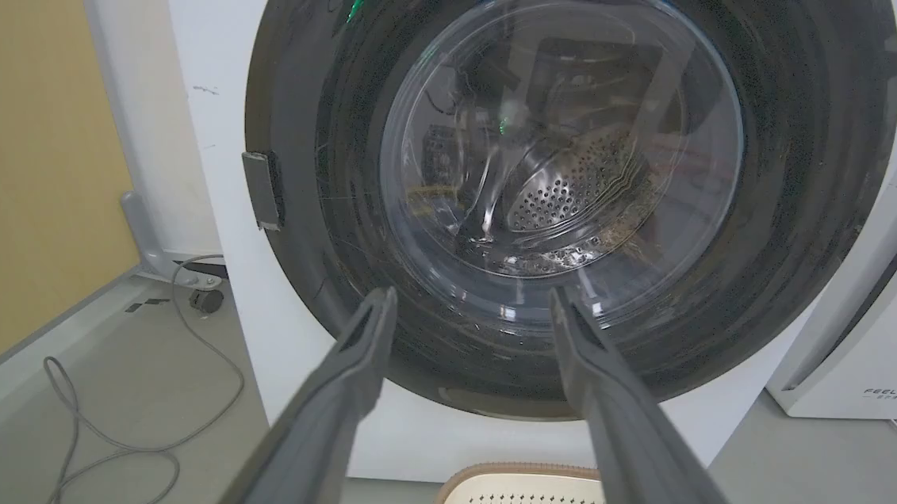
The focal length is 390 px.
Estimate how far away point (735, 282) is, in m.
0.347
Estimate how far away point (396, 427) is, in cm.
50.1
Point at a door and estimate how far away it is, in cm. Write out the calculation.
Position in the image: (794, 198)
Endpoints: (254, 210), (869, 210)
Span in pixels = 869 - 254 = 615 px
Physical span ≈ 48.8 cm
Depth = focal length * physical span / span in pixels = 390 * 48.8 / 615 = 30.9 cm
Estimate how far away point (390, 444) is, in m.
0.518
